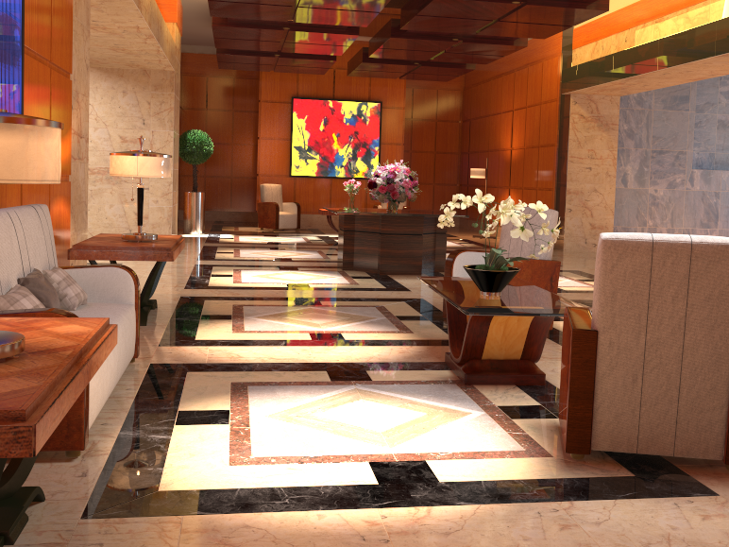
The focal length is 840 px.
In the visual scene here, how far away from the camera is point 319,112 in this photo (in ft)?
59.6

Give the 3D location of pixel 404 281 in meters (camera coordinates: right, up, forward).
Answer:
(0.46, -0.08, 9.52)

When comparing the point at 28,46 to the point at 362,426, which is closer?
the point at 362,426

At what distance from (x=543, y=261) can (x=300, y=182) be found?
12542mm

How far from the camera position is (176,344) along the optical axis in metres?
5.64

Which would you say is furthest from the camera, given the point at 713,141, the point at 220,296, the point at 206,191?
the point at 206,191

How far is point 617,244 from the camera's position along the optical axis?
3.26 metres

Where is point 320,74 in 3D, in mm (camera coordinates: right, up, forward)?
(-912, 4138, 17220)

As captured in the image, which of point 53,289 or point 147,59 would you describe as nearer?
point 53,289

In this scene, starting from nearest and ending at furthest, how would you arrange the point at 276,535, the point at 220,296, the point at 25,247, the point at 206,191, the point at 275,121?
the point at 276,535, the point at 25,247, the point at 220,296, the point at 275,121, the point at 206,191

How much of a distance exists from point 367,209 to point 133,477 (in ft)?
26.3

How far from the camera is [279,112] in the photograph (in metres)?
18.1

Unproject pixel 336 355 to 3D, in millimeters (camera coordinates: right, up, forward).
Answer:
(-178, -527, 5429)

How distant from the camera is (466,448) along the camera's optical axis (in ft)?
11.9

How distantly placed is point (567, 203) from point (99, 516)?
12547mm

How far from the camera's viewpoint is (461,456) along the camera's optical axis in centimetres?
352

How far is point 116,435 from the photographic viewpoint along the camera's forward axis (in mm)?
3676

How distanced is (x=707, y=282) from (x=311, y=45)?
36.7 feet

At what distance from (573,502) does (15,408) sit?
1.99 meters

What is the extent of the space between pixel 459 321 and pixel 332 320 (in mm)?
1714

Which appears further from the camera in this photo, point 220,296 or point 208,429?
point 220,296

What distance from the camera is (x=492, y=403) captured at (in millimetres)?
4367

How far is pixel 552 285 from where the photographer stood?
6339 millimetres
